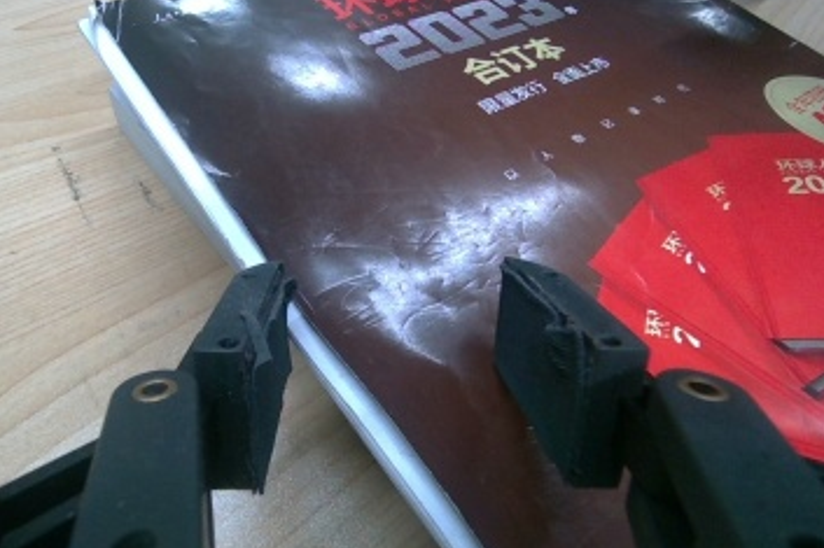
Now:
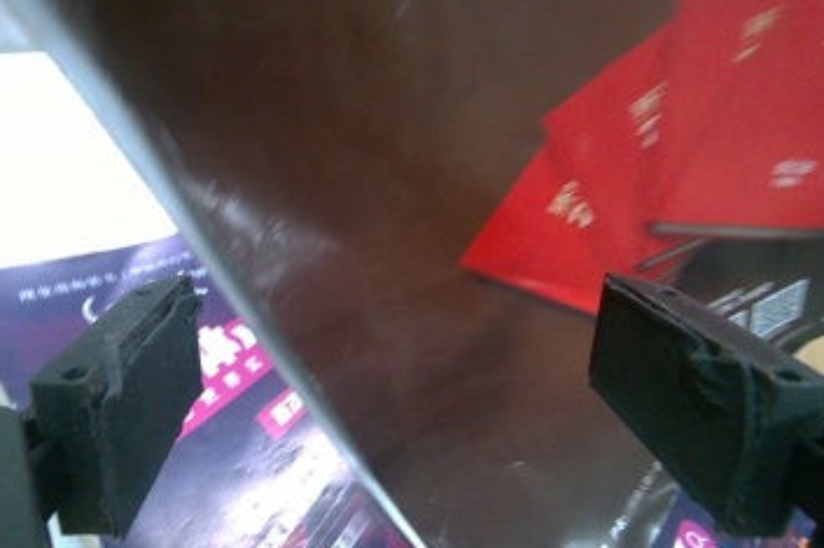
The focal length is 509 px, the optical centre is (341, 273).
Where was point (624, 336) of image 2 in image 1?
on the gripper
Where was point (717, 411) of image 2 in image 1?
on the gripper
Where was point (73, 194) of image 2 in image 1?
out of view
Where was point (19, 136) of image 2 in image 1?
out of view
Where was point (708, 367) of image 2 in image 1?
on the gripper
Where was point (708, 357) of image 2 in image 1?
on the gripper
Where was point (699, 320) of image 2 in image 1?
on the gripper
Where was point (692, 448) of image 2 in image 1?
on the gripper
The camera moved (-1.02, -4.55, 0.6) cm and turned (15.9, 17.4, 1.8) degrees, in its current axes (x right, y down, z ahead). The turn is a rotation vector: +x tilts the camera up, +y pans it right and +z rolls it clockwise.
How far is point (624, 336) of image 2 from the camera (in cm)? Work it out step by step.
Match in image 1: it moves with the camera, so can't triangulate
Estimated depth ~ 8.7 cm
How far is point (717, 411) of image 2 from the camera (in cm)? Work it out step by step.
Match in image 1: it moves with the camera, so can't triangulate
Estimated depth ~ 6.7 cm
